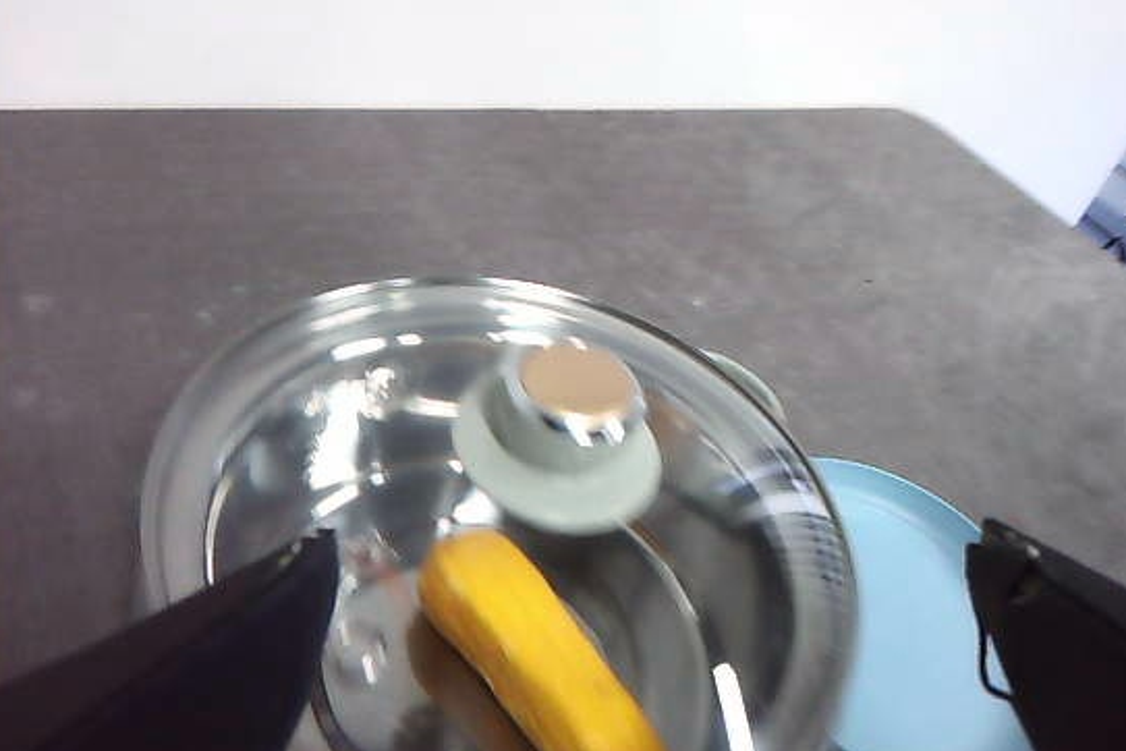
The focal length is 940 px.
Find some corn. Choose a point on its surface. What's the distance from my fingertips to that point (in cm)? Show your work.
Where the fingertips would meet: pixel (657, 554), depth ≈ 13.3 cm
Corn: pixel (546, 664), depth ≈ 35.0 cm
Forward = object depth − fingertip depth = 35.0 − 13.3 = 21.7 cm
Right of the fingertips ≈ -4.1 cm
Down from the fingertips ≈ 8.5 cm
Straight-line distance = √(forward² + right² + down²) = √(21.7² + (-4.1)² + 8.5²) = 23.7 cm
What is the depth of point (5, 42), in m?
0.607
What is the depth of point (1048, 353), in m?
0.802
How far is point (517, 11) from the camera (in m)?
0.796
